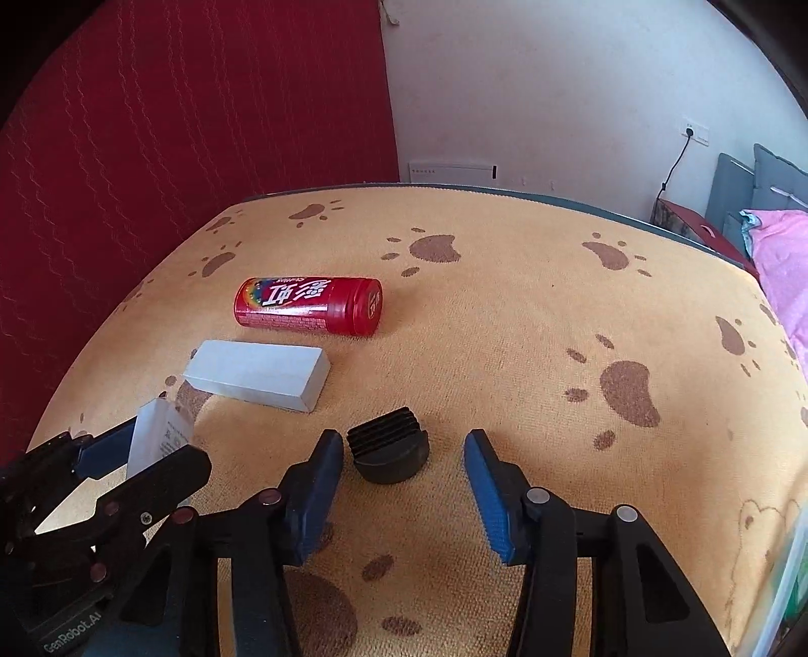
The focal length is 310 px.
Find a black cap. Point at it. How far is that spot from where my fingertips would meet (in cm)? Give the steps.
Where the fingertips would meet: at (408, 442), depth ≈ 12.9 cm
Black cap: at (391, 446), depth ≈ 11.2 cm
Ahead = object depth − fingertip depth = 11.2 − 12.9 = -1.7 cm
Right of the fingertips ≈ -0.6 cm
Down from the fingertips ≈ -0.4 cm
Straight-line distance = √(ahead² + right² + down²) = √((-1.7)² + (-0.6)² + (-0.4)²) = 1.8 cm
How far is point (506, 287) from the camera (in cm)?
19.0
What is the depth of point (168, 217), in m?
0.331
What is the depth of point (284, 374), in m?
0.142
